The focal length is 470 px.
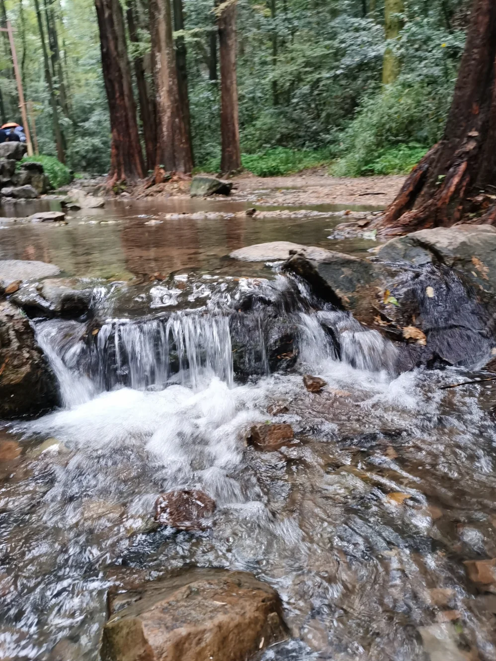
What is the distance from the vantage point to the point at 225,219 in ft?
29.3

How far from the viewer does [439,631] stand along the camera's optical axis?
174 cm

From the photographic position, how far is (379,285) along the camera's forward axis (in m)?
4.61

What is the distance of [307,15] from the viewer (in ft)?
71.2

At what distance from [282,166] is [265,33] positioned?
28.5 ft

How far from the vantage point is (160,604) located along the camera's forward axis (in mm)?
1724

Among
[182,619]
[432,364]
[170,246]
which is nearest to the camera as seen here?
[182,619]

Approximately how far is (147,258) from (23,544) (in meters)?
4.16

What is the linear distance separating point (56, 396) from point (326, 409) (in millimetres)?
2153

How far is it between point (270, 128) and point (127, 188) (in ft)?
30.1

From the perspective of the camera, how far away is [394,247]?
4.96m

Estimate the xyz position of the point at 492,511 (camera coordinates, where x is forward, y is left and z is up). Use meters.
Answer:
(2.32, -1.20, -0.89)

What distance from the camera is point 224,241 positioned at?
6.70m

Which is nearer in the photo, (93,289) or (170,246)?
(93,289)

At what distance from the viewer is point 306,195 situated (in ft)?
39.9

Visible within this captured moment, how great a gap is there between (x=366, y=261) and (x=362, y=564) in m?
3.37

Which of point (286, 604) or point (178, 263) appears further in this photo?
point (178, 263)

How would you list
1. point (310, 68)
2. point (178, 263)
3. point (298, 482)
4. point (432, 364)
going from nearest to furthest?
point (298, 482) → point (432, 364) → point (178, 263) → point (310, 68)

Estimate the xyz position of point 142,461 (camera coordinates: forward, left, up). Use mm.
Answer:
(3021, 680, -846)

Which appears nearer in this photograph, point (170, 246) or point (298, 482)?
point (298, 482)

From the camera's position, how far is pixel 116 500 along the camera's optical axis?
8.62 ft

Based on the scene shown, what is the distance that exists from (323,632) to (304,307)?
3.27m

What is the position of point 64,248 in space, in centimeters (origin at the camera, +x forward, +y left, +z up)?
(686, 267, 120)
